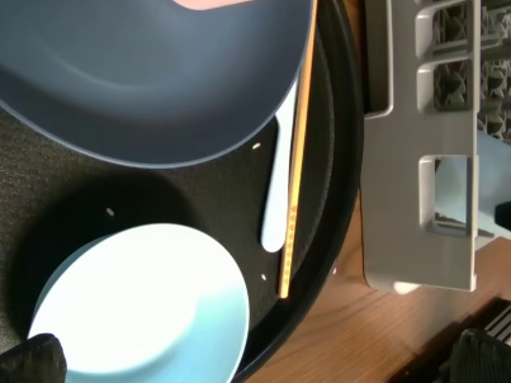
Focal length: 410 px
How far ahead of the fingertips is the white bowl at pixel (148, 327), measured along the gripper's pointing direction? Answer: 12.3 centimeters
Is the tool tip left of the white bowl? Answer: no
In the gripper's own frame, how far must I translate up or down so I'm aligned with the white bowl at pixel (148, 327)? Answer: down 10.5 centimeters
